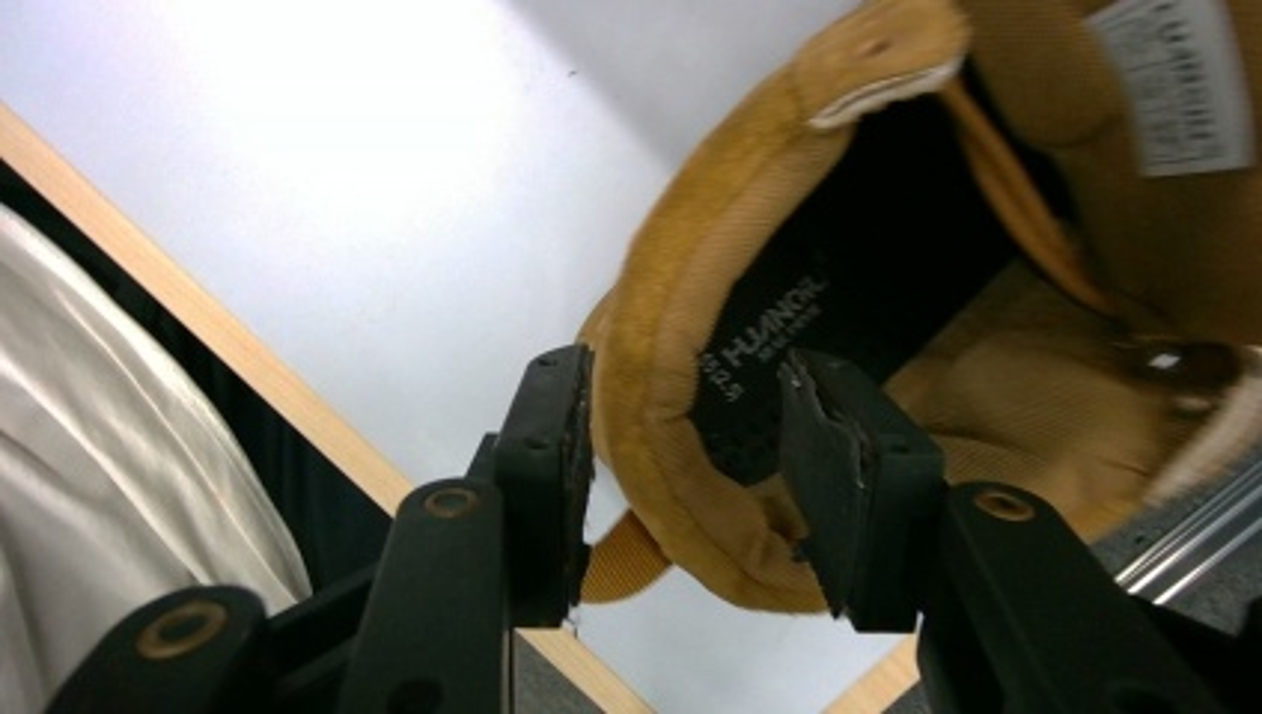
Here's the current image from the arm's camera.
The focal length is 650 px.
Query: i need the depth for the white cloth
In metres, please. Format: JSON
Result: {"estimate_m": 0.302}
